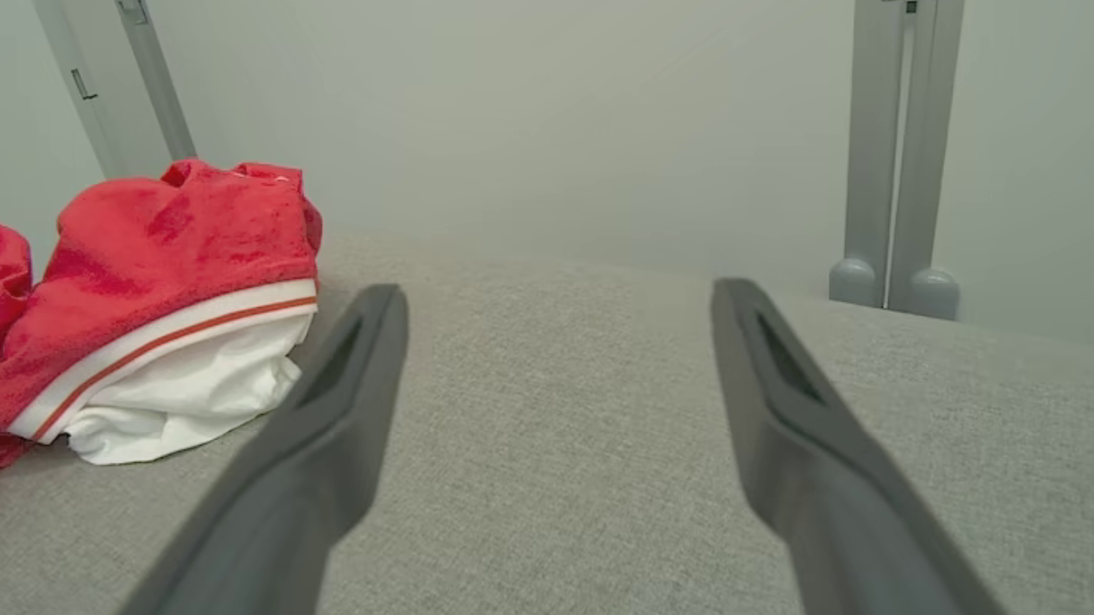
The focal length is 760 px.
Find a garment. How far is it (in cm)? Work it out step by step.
Location: (155, 333)
Opposite edges: (109, 463), (213, 167)
Apparent size = √((213 − 109)² + (463 − 167)²) = 314 px
Physical size ≈ 15.5 cm
Distance from the camera = focal length × physical size / apparent size = 760 × 15.5 / 314 = 37.5 cm
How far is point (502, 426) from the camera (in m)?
0.336
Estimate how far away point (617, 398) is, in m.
0.344
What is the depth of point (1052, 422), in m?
0.301
